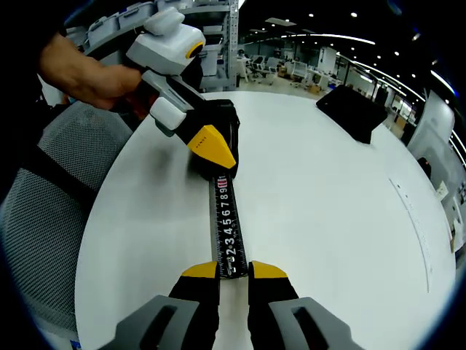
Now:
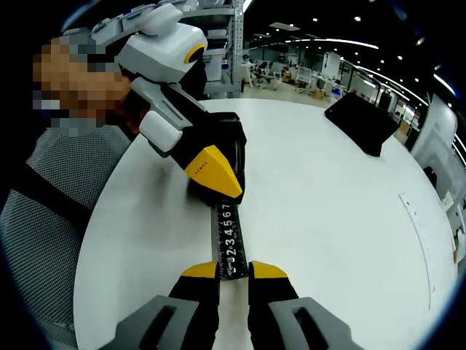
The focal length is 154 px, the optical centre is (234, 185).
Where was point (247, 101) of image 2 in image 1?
[243, 93]
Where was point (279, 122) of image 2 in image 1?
[273, 111]
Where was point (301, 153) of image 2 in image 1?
[292, 137]
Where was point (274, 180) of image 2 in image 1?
[267, 159]
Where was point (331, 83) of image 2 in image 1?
[327, 77]
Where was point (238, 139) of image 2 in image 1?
[232, 122]
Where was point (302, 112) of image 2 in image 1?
[295, 103]
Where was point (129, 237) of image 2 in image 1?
[134, 211]
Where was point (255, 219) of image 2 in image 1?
[251, 190]
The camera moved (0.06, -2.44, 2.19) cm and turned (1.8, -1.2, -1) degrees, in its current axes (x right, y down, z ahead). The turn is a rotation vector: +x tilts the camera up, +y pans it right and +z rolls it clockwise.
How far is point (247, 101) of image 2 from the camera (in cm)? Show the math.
Same point in image 1: (243, 93)
Lens distortion: too large to triangulate
Estimated depth ~ 44.1 cm
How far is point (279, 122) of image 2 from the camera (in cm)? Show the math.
Same point in image 1: (273, 111)
Lens distortion: too large to triangulate
Estimated depth ~ 33.8 cm
